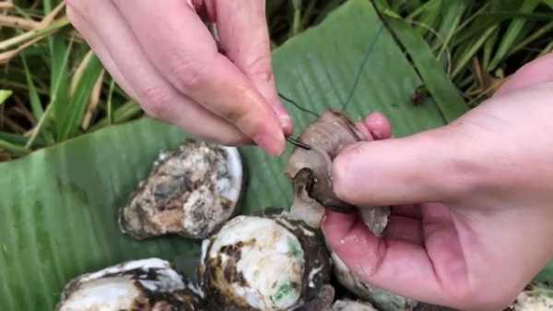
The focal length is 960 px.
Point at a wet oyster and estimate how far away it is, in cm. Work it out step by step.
Position in the image: (185, 193)
Endpoints: (122, 230), (241, 161)
Span in pixels = √((241 - 122)² + (230 - 161)²) = 138 px
True span ≈ 6.8 cm
Distance from the camera = focal length · true span / span in pixels = 960 · 6.8 / 138 = 47.3 cm
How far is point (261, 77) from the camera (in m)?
0.349
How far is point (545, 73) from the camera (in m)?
0.405
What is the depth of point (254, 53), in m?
0.349
